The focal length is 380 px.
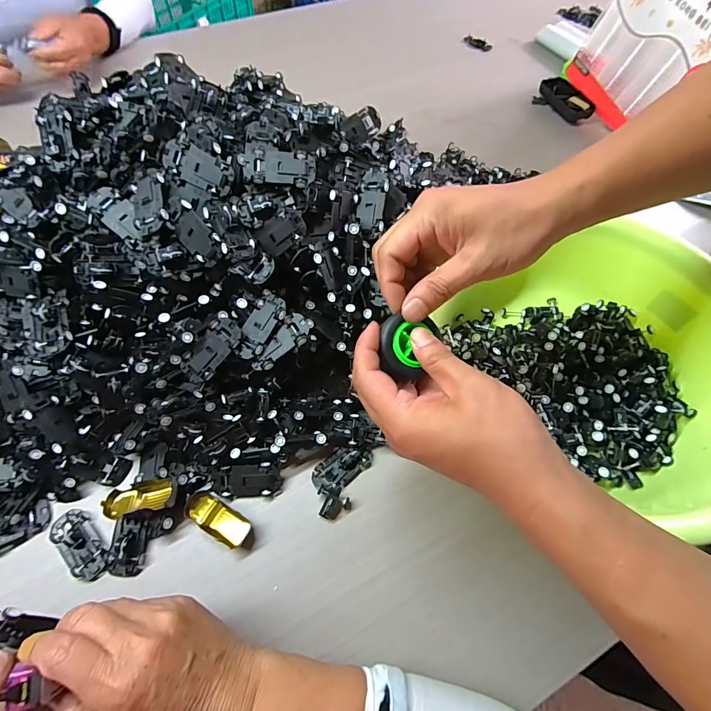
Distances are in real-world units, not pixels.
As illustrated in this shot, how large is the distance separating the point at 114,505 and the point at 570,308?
0.537 meters

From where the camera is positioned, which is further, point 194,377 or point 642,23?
point 642,23

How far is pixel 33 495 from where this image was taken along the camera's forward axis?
359 millimetres

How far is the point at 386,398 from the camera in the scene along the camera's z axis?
234 millimetres

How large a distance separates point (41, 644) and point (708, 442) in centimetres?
53.4

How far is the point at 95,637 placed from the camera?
0.227 meters

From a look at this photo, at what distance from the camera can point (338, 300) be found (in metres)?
0.380

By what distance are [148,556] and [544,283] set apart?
51.6 cm

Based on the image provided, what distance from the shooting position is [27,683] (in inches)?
8.81

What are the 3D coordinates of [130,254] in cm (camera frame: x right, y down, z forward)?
(-20.5, -9.2, 34.5)

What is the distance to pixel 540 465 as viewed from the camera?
0.202m

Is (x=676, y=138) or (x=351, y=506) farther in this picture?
(x=351, y=506)

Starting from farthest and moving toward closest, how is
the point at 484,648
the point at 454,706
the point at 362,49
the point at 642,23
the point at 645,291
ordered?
the point at 362,49
the point at 642,23
the point at 645,291
the point at 484,648
the point at 454,706

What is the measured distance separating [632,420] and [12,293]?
62.8 cm

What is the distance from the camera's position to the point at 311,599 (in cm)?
33.4

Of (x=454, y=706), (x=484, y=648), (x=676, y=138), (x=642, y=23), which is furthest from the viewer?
(x=642, y=23)

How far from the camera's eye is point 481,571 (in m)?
0.351

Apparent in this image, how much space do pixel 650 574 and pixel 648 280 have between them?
35.2 cm

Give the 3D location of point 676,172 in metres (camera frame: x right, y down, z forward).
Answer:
(0.200, -0.114, 0.236)

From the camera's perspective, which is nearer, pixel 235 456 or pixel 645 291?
pixel 235 456

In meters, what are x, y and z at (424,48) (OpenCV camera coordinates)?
(0.148, -0.655, 0.811)

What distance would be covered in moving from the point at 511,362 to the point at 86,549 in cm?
43.7

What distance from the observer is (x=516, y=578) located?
0.345m
